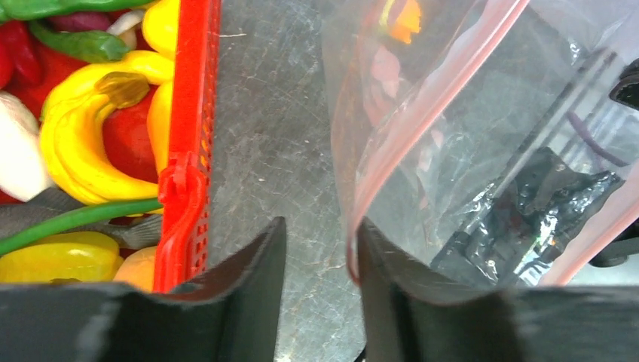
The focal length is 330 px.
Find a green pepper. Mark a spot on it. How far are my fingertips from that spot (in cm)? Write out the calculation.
Where the fingertips would meet: at (320, 223), depth ≈ 14.9 cm
Green pepper: at (94, 47), depth ≈ 30.5 cm
Ahead = object depth − fingertip depth = 30.5 − 14.9 = 15.6 cm
Right of the fingertips ≈ -21.6 cm
Down from the fingertips ≈ -14.6 cm
Total distance = √(ahead² + right² + down²) = √(15.6² + (-21.6)² + (-14.6)²) = 30.4 cm
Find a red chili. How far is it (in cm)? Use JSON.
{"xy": [25, 75], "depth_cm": 33.8}
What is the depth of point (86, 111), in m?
0.315
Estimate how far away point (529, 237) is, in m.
0.422
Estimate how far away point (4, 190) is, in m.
0.308
